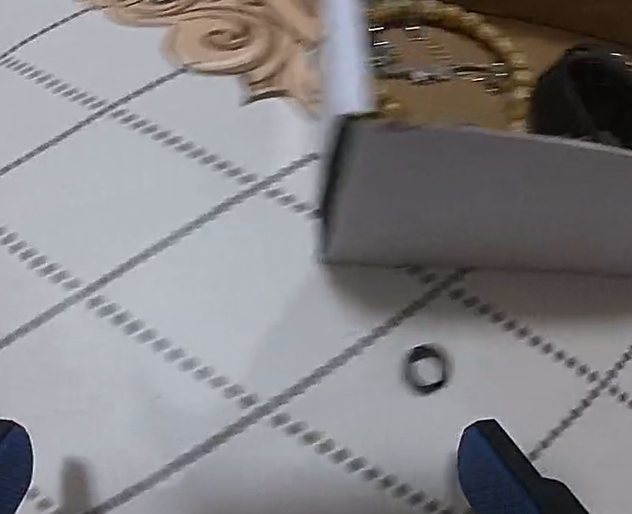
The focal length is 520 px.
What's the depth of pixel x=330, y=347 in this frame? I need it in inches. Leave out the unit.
5.6
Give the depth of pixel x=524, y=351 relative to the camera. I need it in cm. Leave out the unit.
14.7
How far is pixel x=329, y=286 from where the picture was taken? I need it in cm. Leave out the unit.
15.0
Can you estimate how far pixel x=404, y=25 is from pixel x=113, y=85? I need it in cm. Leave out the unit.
11.3
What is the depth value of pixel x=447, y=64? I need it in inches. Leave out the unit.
7.2
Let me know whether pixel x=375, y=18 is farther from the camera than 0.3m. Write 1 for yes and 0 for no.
0
